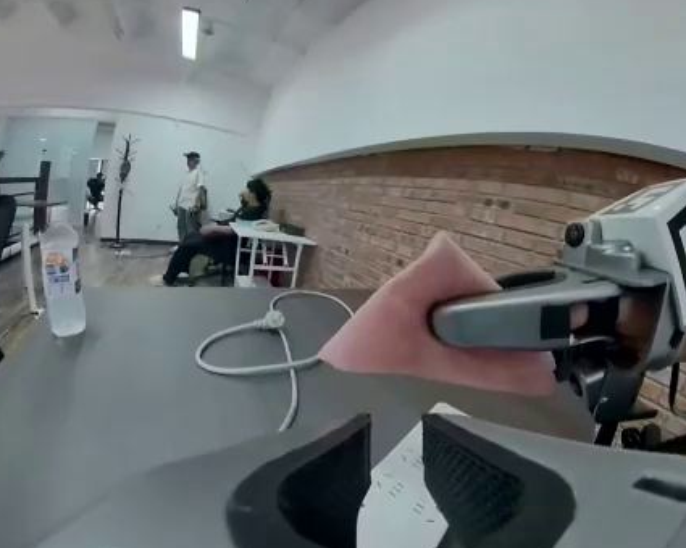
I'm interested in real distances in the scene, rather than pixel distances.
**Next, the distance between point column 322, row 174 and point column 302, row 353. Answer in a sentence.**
The straight-line distance between point column 322, row 174 and point column 302, row 353 is 201.6 centimetres.

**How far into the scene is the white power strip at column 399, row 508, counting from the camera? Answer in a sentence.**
From the lens, the white power strip at column 399, row 508 is about 14.7 centimetres away.

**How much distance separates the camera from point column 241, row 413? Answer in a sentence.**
Looking through the camera, point column 241, row 413 is about 27.1 centimetres away.

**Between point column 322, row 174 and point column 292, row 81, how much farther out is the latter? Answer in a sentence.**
With point column 322, row 174 set to zero depth, point column 292, row 81 sits at 84.6 centimetres.

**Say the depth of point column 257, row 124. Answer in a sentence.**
In camera coordinates, point column 257, row 124 has a depth of 420.7 centimetres.

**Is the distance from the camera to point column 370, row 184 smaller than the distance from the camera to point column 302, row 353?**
No.

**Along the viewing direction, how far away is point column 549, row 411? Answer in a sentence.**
In this image, the depth of point column 549, row 411 is roughly 30.5 centimetres.

